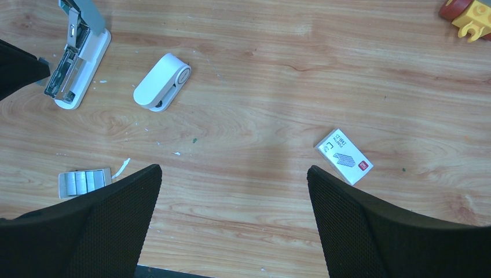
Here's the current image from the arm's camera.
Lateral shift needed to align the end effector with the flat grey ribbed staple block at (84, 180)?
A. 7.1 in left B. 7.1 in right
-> A. 7.1 in left
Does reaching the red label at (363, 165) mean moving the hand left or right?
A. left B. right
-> B. right
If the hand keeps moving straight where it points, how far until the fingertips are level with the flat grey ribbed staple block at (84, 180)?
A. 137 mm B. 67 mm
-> B. 67 mm
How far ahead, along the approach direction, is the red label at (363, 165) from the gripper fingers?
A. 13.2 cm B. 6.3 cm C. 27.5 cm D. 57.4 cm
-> B. 6.3 cm
